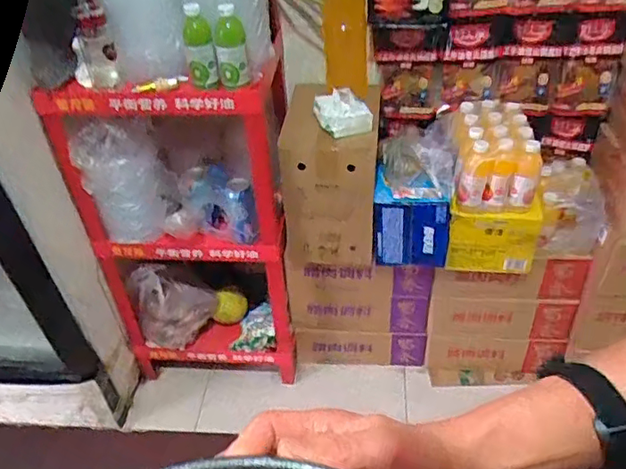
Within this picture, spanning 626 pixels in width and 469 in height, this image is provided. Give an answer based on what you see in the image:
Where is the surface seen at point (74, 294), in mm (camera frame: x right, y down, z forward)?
(-550, 139, 1301)

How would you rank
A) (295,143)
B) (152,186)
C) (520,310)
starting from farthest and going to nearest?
(520,310)
(152,186)
(295,143)

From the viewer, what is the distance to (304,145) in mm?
1171

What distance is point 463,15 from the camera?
3.741ft

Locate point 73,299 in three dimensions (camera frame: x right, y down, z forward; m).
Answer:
(-0.551, 0.149, 1.299)

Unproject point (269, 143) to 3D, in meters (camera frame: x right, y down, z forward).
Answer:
(-0.089, -0.188, 1.160)

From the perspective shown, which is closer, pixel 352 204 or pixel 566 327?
pixel 352 204

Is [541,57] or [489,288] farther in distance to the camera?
[489,288]

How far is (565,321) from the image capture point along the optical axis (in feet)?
4.712

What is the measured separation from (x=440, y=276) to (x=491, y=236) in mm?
188

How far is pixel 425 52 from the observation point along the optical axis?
4.026 ft

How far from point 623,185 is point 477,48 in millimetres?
415

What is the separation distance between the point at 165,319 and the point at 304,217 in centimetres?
50.5

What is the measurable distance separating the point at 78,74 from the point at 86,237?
0.370 metres

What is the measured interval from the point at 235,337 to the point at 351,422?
1.255 m

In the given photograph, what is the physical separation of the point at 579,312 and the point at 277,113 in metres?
0.872

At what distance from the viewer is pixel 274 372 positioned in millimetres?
1626

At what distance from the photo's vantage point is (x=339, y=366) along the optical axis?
160.7 centimetres

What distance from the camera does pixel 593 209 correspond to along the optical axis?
123.4 centimetres

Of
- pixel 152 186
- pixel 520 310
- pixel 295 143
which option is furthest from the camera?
pixel 520 310

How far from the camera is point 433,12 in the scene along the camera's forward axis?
1146 millimetres

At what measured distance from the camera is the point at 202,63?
107.4 centimetres

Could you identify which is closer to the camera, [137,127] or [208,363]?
[137,127]
